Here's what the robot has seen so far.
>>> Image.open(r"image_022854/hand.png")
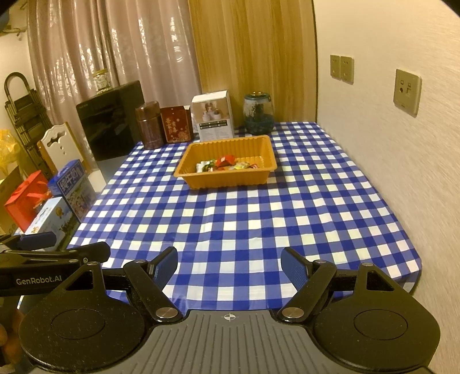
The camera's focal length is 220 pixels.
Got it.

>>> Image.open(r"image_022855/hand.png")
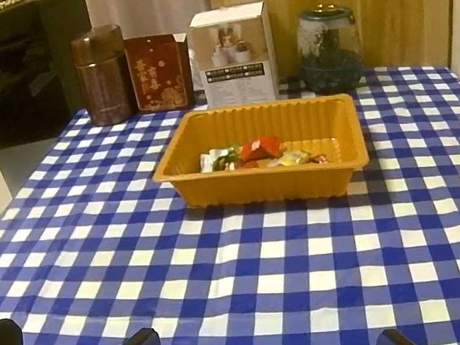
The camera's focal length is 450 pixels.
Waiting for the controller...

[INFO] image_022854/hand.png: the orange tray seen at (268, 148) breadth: 27.4 centimetres
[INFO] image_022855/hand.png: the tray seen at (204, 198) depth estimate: 59.6 centimetres
